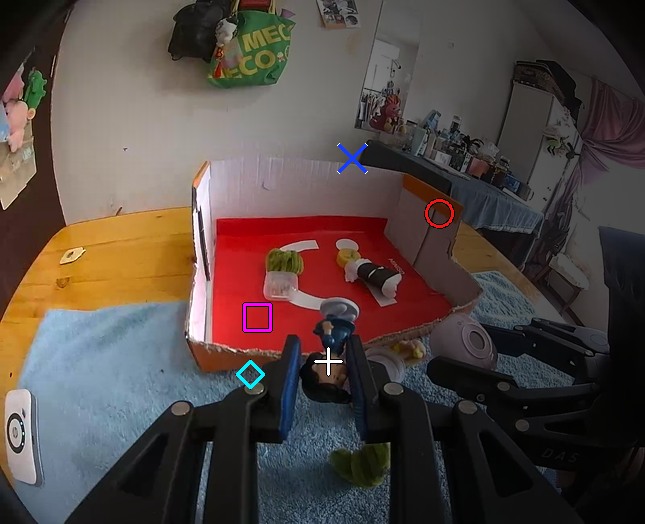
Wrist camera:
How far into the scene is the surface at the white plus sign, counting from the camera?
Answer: approximately 10.5 cm
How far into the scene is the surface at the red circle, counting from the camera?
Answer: approximately 27.5 cm
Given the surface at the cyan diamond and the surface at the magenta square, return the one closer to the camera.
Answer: the surface at the cyan diamond
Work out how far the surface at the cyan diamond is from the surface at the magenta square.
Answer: approximately 5.7 cm
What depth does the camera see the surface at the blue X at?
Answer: approximately 128.6 cm
